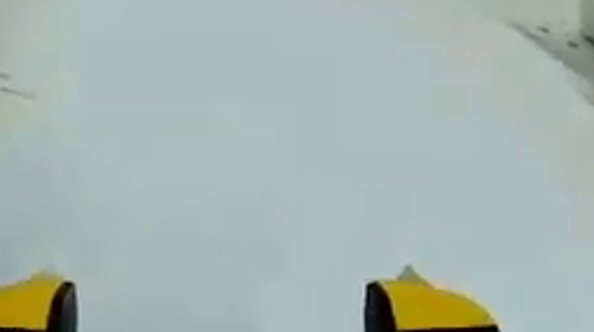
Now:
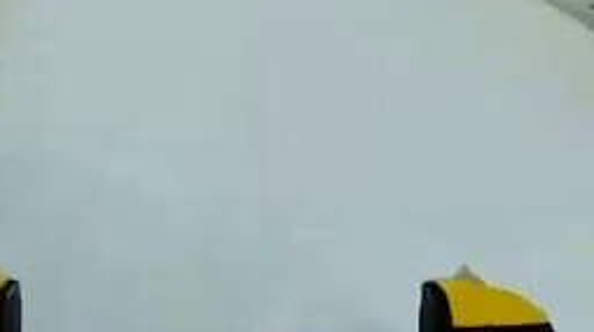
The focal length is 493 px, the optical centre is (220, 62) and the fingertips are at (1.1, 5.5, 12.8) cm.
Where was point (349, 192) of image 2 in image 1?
[335, 210]
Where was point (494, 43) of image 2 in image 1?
[475, 79]
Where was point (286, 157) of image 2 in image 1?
[285, 177]
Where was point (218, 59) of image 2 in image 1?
[233, 84]
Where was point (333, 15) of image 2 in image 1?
[334, 46]
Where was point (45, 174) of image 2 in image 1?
[80, 184]
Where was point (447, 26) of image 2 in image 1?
[435, 62]
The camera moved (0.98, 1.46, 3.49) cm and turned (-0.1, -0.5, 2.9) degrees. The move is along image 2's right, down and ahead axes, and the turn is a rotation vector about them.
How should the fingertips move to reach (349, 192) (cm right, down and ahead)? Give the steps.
Same point in image 1: (335, 210)
Lens distortion: too large to triangulate
Estimated depth: about 17.7 cm
Right of the camera: about 4.9 cm
Down from the camera: about 4.9 cm
Offset = (right, down, depth) - fingertips = (4.9, 4.9, 17.7) - (1.1, 5.5, 12.8) = (3.8, -0.6, 4.9) cm
Would closing now pinch that exact spot? no
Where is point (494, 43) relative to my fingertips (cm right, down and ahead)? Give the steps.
Same point in image 1: (475, 79)
Lens distortion: too large to triangulate
Estimated depth: about 28.0 cm
Right of the camera: about 17.5 cm
Down from the camera: about -1.2 cm
Offset = (right, down, depth) - fingertips = (17.5, -1.2, 28.0) - (1.1, 5.5, 12.8) = (16.4, -6.7, 15.2) cm
Would closing now pinch that exact spot? no
